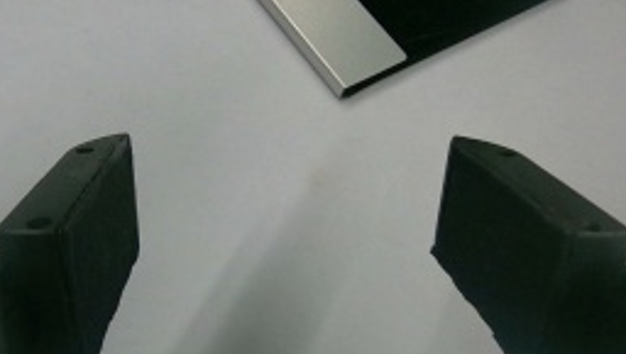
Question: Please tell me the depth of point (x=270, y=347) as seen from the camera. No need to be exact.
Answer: 139 millimeters

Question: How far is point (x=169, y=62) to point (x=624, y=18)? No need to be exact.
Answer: 193 millimeters

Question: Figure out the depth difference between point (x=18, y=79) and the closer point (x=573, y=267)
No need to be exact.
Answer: 80 millimeters

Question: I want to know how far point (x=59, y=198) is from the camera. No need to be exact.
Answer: 75 millimeters

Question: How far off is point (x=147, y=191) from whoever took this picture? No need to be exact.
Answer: 151 millimeters

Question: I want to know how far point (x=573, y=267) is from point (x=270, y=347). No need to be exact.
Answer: 83 millimeters

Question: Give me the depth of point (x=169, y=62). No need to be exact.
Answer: 176 millimeters

